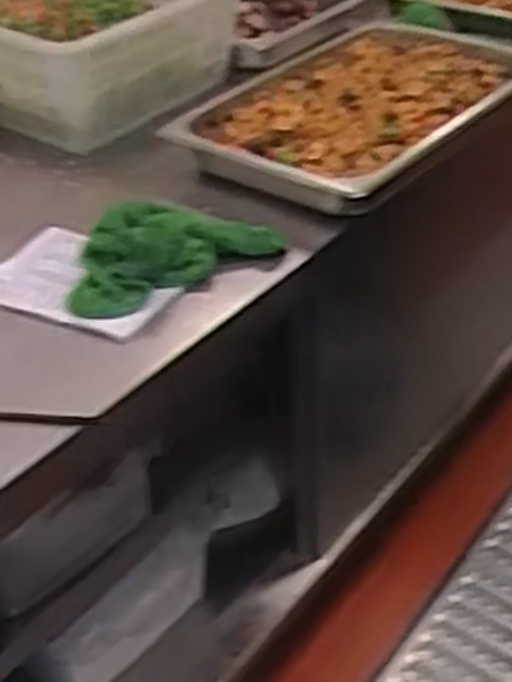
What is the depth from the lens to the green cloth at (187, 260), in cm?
109.1
